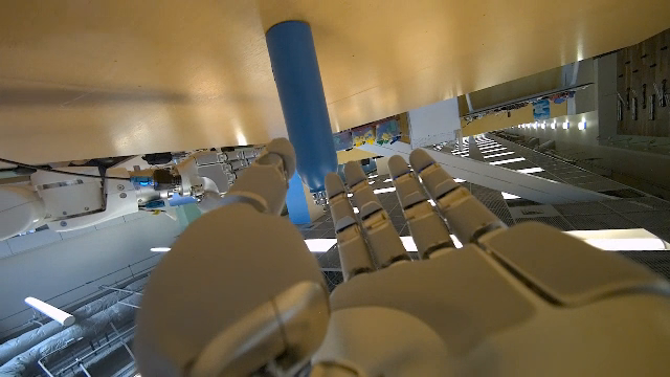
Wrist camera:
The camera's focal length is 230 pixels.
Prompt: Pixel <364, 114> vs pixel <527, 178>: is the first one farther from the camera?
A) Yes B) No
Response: B

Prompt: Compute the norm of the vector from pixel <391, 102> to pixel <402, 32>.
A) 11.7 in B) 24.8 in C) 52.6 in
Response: B

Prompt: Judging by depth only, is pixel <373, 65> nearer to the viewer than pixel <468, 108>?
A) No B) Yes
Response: B

